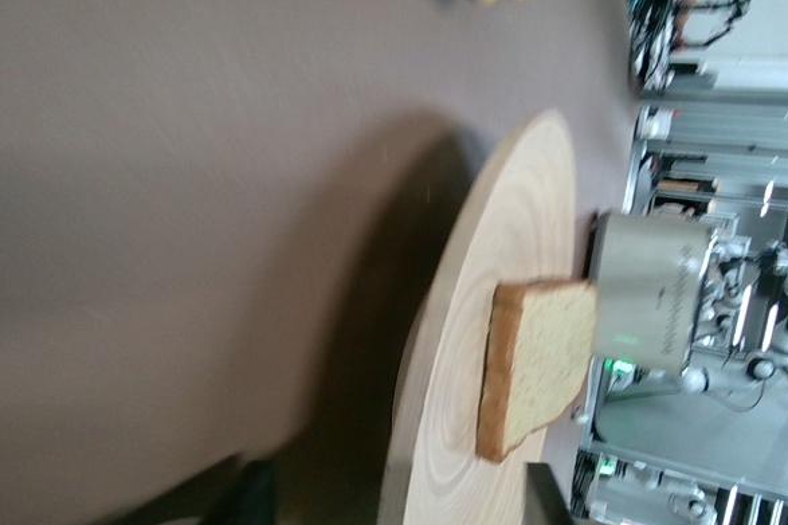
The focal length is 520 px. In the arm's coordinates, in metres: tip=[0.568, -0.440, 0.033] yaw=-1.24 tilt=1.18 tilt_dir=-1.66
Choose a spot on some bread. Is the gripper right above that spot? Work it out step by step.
Bread: pixel (544, 321)
Going straight down, the gripper lands at: (308, 447)
Error right in the image ~ 0.133 m
Error up in the image ~ -0.013 m (measured in the arm's xy plane; from this camera angle, the point appears above the landing spot)
Image right, in the arm's axes = (cos(yaw), sin(yaw)) = (cos(-1.24), sin(-1.24)) = (0.325, -0.946)
Image up, in the arm's axes = (-sin(yaw), cos(yaw)) = (0.946, 0.325)
Move = error right * image right + error up * image up = 0.133 * (0.325, -0.946) + (-0.013) * (0.946, 0.325) = (0.031, -0.130) m
Target = tip + move = (0.568, -0.440) + (0.031, -0.130) = (0.599, -0.570) m
Distance to move = sqrt(0.031**2 + (-0.130)**2) = 0.134 m
Lined up (within 0.02 m)? 0.134 >= 0.02, so no
